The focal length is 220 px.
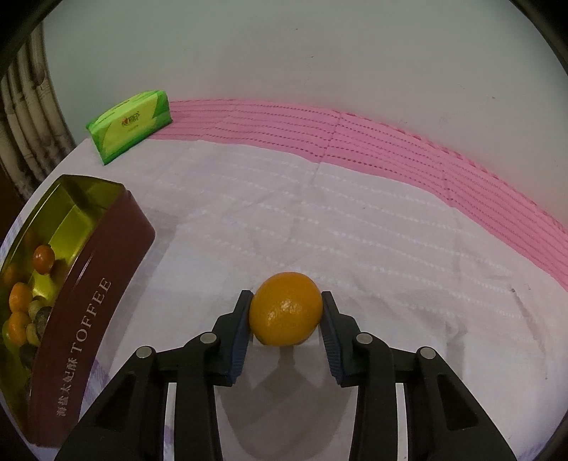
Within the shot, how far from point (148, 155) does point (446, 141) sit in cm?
42.0

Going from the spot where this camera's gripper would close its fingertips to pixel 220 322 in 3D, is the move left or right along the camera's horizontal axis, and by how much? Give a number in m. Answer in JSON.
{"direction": "left", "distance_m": 0.030}

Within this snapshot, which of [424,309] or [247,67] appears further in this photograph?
[247,67]

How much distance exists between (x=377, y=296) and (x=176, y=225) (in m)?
0.156

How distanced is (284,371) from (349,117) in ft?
1.002

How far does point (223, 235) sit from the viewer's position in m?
0.154

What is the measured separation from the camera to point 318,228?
157 mm

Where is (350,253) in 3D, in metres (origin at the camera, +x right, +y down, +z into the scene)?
(0.045, 0.009, 0.146)

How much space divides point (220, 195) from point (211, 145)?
3.73 inches

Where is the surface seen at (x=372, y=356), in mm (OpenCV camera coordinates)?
(31, 41, 65)

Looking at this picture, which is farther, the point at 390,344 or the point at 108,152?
the point at 108,152

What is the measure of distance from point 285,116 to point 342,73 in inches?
4.16

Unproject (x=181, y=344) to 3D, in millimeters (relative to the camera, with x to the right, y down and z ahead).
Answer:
(-61, 62, 109)

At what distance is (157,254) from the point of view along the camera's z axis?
0.144 meters

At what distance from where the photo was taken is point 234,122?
0.262m

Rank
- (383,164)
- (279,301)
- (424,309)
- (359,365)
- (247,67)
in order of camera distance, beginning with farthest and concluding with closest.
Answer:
(247,67), (383,164), (424,309), (279,301), (359,365)

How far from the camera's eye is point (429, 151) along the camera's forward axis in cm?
23.1

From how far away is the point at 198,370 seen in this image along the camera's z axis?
0.060 m

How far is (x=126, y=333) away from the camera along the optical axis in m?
0.108

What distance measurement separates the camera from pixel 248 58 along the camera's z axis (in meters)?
0.252

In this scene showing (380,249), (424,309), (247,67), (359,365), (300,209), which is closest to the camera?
(359,365)

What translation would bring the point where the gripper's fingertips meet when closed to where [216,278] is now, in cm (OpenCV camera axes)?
(-4.5, -1.2, 0.5)

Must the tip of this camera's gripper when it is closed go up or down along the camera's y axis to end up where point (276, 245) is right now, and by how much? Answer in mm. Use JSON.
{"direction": "up", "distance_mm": 33}

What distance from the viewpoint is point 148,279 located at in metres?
0.132

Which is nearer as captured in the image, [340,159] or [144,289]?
[144,289]

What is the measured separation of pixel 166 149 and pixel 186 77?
0.211m

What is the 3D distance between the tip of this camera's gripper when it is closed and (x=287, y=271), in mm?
20
